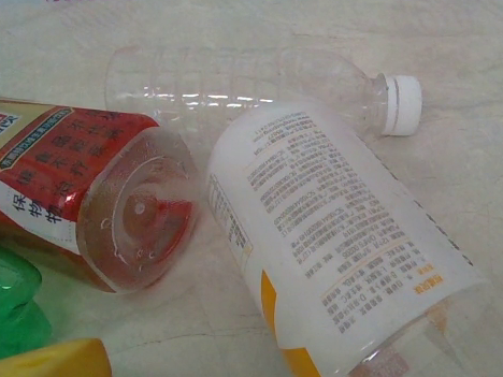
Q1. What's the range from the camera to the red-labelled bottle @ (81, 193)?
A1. 14.3 centimetres

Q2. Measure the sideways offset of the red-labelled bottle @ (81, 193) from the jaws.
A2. 8.1 centimetres to the left

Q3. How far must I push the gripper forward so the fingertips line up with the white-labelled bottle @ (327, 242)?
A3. 3.3 centimetres

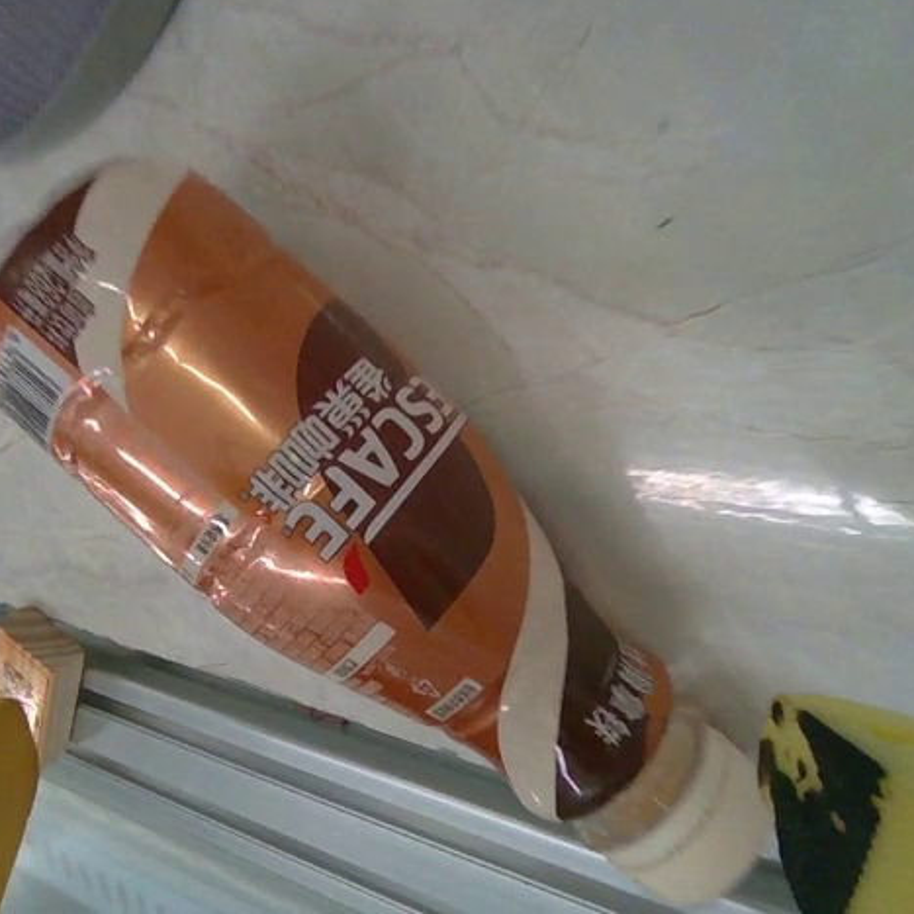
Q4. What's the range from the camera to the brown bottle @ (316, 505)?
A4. 11.9 centimetres

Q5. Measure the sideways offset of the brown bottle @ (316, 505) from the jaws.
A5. 1.2 centimetres to the left

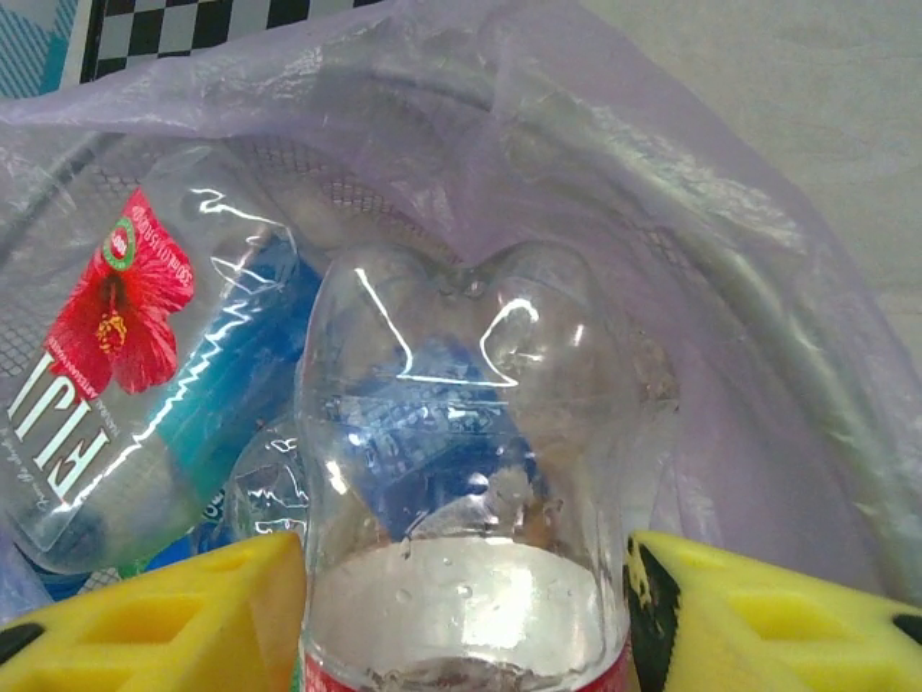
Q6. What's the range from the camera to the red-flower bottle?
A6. 13.2 centimetres

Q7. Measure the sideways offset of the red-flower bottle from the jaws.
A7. 7.8 centimetres to the left

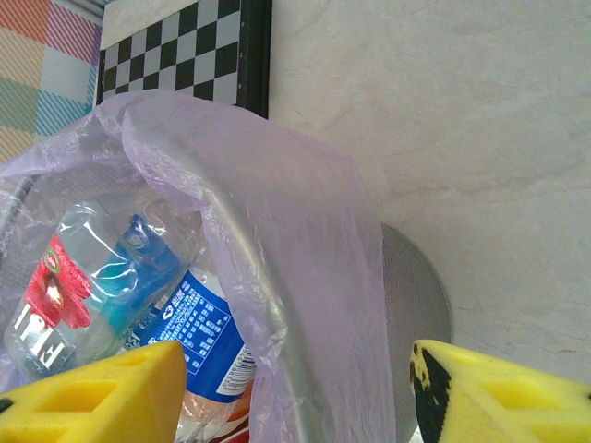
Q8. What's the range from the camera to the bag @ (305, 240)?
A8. 11.6 centimetres

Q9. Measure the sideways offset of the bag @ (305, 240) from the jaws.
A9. 0.3 centimetres to the right

